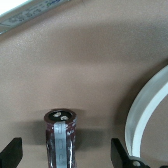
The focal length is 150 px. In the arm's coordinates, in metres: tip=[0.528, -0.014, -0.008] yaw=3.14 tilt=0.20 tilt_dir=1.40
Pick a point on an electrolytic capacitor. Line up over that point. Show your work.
Electrolytic capacitor: pixel (61, 158)
Spot straight below the gripper: (66, 146)
Error right in the picture ≈ -0.001 m
Error up in the picture ≈ 0.009 m (measured parallel to the ground, though from here the point appears below the landing spot)
Picture right, in the arm's axes = (cos(yaw), sin(yaw)) = (cos(3.14), sin(3.14)) = (-1.000, 0.002)
Picture up, in the arm's axes = (-sin(yaw), cos(yaw)) = (-0.002, -1.000)
Move = error right · picture right + error up · picture up = -0.001 · (-1.000, 0.002) + 0.009 · (-0.002, -1.000) = (0.001, -0.009) m
New position = tip + move = (0.528, -0.014) + (0.001, -0.009) = (0.529, -0.023) m
Length of the move = √(0.001² + (-0.009)²) = 0.009 m
Lined up to begin with (within 0.02 m)? 0.009 < 0.02, so yes
